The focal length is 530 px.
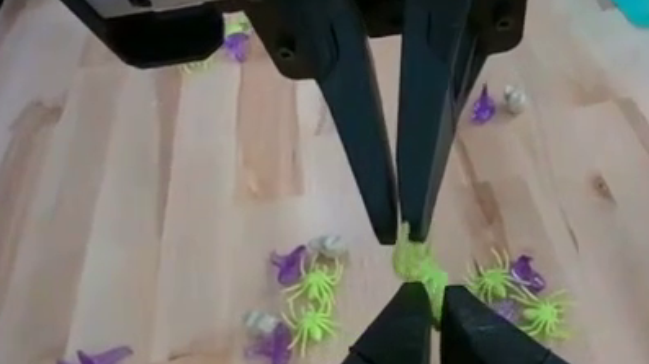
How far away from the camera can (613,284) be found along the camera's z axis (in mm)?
247

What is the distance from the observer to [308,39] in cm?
12.5

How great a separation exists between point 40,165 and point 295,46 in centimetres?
30.3

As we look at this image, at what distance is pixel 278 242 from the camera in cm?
30.8

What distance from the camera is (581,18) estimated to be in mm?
391

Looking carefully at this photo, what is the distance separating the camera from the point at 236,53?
439 millimetres

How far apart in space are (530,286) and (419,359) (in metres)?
0.209

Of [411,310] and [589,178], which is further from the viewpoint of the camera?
[589,178]

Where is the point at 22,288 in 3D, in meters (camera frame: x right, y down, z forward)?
(-0.172, 0.062, 0.323)

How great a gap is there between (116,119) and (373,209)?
34.3 centimetres

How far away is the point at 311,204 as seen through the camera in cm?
32.1

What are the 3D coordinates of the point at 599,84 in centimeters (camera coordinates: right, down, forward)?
(18.5, -6.7, 34.2)

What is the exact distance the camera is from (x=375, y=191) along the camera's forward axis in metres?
0.112

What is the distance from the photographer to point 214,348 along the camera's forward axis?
0.271 metres

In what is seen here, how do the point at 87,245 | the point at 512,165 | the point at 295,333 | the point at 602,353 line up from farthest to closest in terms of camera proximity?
the point at 87,245, the point at 512,165, the point at 295,333, the point at 602,353

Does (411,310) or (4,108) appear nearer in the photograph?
(411,310)

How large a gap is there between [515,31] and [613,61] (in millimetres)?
257

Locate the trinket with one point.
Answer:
[416, 265]
